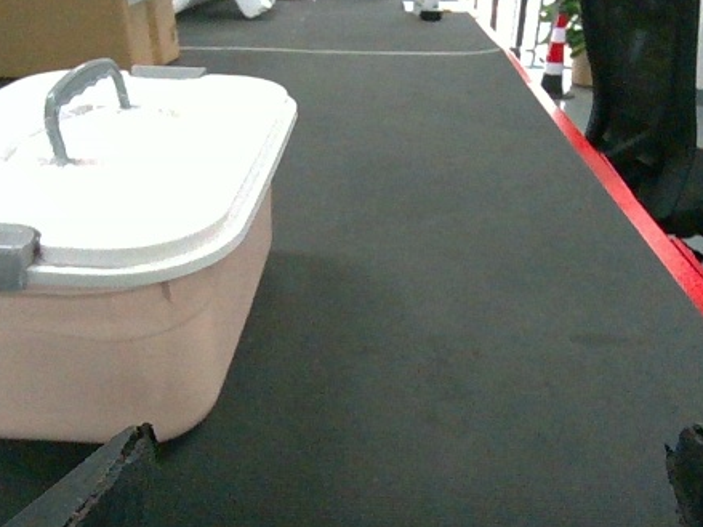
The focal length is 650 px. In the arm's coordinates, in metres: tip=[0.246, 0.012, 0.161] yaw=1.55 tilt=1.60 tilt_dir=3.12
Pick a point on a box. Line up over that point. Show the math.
Box: at (44, 297)
Spot straight below the gripper: below the image
Error right in the image ≈ -0.164 m
Error up in the image ≈ 0.199 m
Image right, in the arm's axes = (cos(yaw), sin(yaw)) = (cos(1.55), sin(1.55)) = (0.021, 1.000)
Image up, in the arm's axes = (-sin(yaw), cos(yaw)) = (-1.000, 0.021)
Move = error right * image right + error up * image up = -0.164 * (0.021, 1.000) + 0.199 * (-1.000, 0.021) = (-0.202, -0.160) m
Target = tip + move = (0.246, 0.012) + (-0.202, -0.160) = (0.044, -0.148) m
Length of the move = sqrt((-0.202)^2 + (-0.160)^2) = 0.258 m
Lined up to begin with (within 0.02 m)? 0.258 >= 0.02, so no
